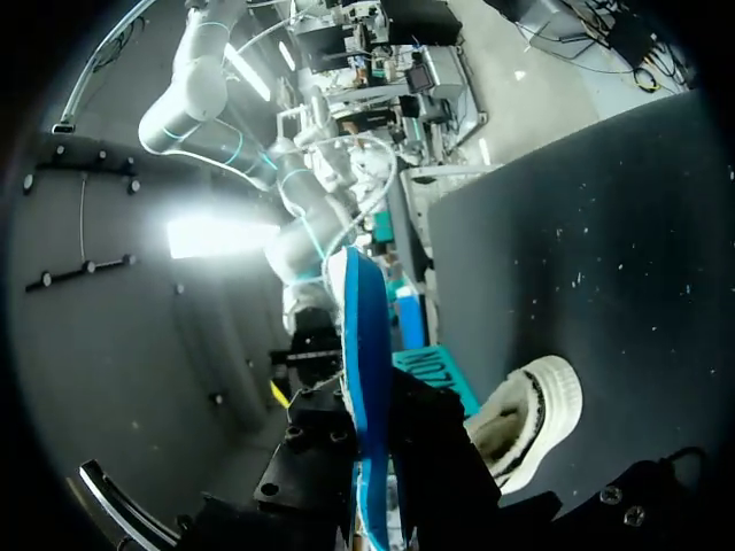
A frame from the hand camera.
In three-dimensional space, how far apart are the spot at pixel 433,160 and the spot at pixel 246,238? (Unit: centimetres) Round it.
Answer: around 242 centimetres
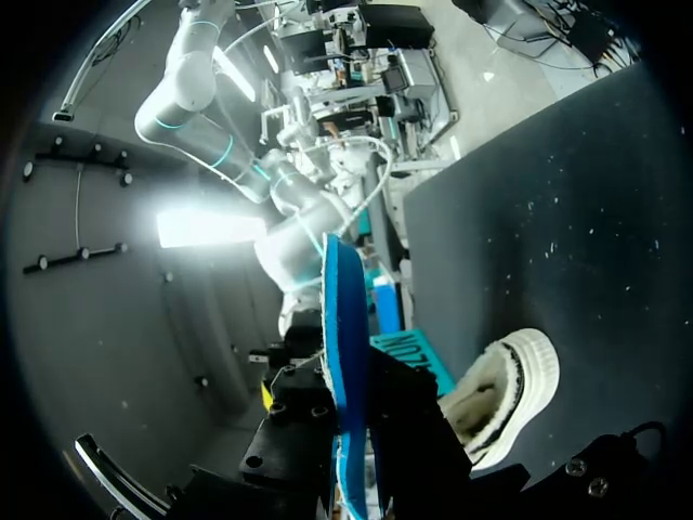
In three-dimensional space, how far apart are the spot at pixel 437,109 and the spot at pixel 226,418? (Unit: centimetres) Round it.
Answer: around 454 centimetres
